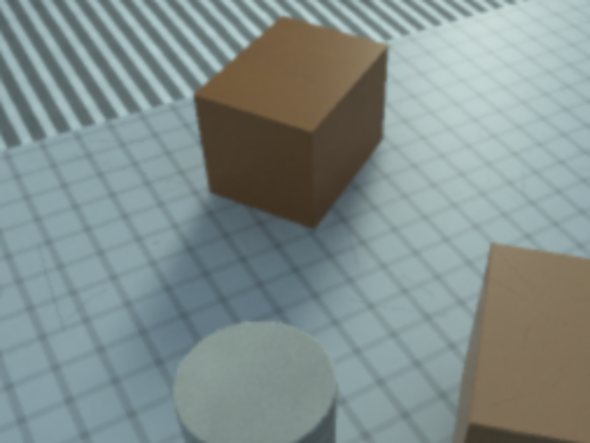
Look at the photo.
depth excess of the spot at pixel (x=31, y=47) over the spot at pixel (x=313, y=173) - 77.1 inches
distant one of the spot at pixel (x=57, y=313), the spot at pixel (x=164, y=22) - the spot at pixel (x=164, y=22)
which farther the spot at pixel (x=33, y=31) or the spot at pixel (x=341, y=320) - the spot at pixel (x=33, y=31)
camera depth of the spot at pixel (x=281, y=89) - 10.7 inches
